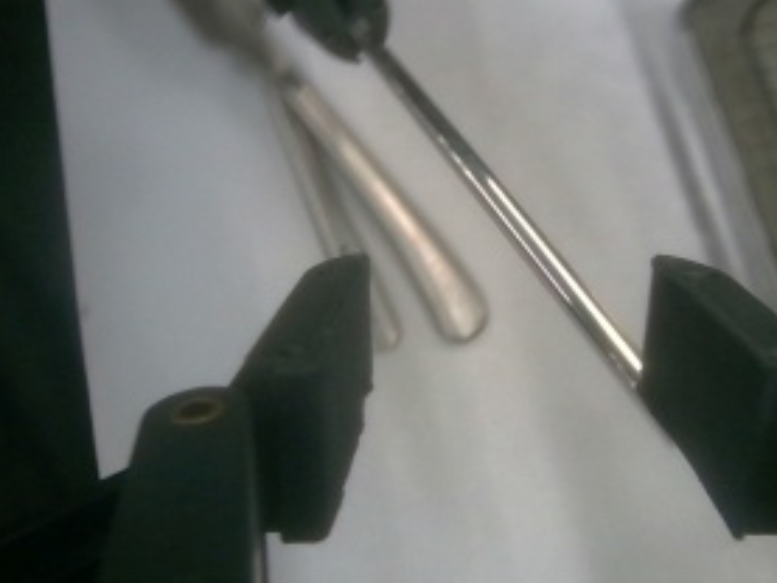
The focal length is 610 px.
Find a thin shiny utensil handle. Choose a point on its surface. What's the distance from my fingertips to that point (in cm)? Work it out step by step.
Where the fingertips would meet: pixel (501, 305), depth: about 11.2 cm
Thin shiny utensil handle: pixel (453, 292), depth: about 21.3 cm
Forward = object depth - fingertip depth = 21.3 - 11.2 = 10.1 cm
Right of the fingertips: about -0.9 cm
Down from the fingertips: about 0.3 cm
Straight-line distance = sqrt(forward^2 + right^2 + down^2) = sqrt(10.1^2 + (-0.9)^2 + 0.3^2) = 10.1 cm
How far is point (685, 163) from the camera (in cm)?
23.4
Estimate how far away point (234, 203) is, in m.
0.214
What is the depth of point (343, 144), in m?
0.222
